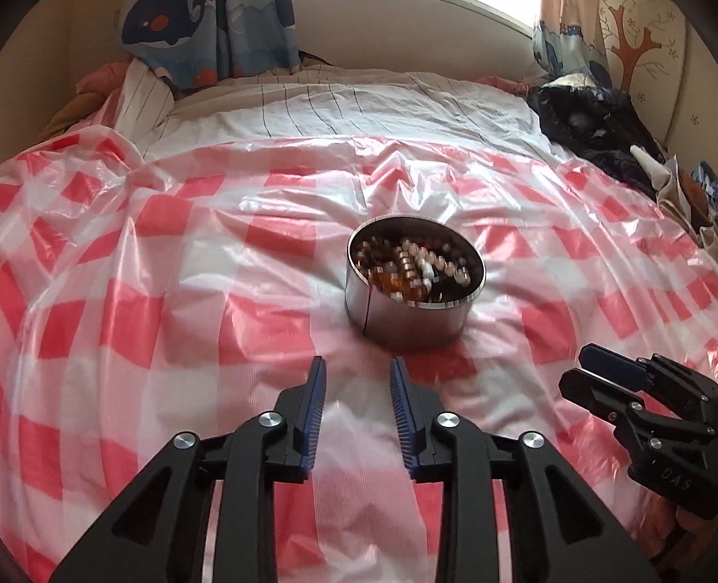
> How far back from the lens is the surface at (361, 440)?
141 mm.
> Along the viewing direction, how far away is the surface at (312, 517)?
107 mm.
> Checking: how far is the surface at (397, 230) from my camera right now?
229 mm.
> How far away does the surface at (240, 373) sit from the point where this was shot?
137 mm.
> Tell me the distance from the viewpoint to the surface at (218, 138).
431 mm.
